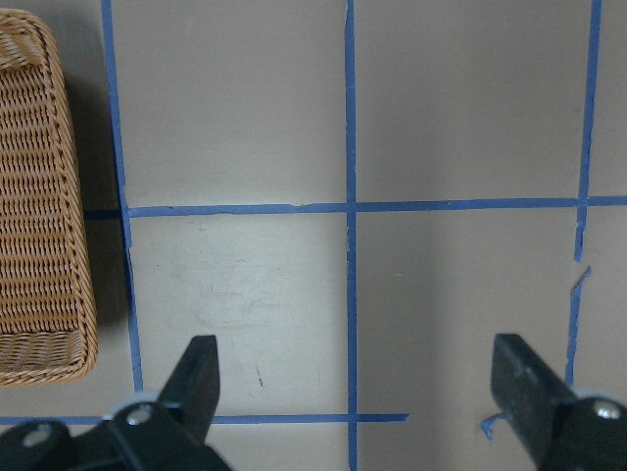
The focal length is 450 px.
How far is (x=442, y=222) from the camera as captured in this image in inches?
18.50

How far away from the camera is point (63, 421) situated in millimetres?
494

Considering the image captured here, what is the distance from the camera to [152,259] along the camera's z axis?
18.77 inches

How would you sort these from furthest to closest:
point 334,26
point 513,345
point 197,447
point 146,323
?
point 146,323 → point 334,26 → point 513,345 → point 197,447

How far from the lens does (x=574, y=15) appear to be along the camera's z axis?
451 millimetres

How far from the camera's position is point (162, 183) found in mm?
469

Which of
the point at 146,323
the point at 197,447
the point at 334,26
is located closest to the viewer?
the point at 197,447

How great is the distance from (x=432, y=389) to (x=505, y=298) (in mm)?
123

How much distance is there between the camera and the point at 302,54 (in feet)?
1.489

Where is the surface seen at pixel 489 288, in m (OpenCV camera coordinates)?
(0.180, 0.057, 0.476)

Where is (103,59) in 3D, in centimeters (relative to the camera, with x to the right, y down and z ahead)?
(-21.7, -17.7, 45.6)

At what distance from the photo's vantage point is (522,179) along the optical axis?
465mm

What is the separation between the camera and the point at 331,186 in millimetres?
467

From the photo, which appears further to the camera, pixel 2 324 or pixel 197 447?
pixel 2 324

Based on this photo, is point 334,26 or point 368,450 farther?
point 368,450

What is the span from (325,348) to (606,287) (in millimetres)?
303

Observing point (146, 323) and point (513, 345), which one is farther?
point (146, 323)

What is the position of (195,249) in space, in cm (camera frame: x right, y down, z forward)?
(-12.8, 1.6, 47.5)

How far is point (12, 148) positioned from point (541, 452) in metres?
0.514

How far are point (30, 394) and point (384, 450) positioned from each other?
391mm

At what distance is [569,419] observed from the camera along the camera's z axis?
0.102 meters

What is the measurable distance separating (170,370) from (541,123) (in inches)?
18.27

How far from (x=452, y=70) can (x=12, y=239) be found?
0.478m
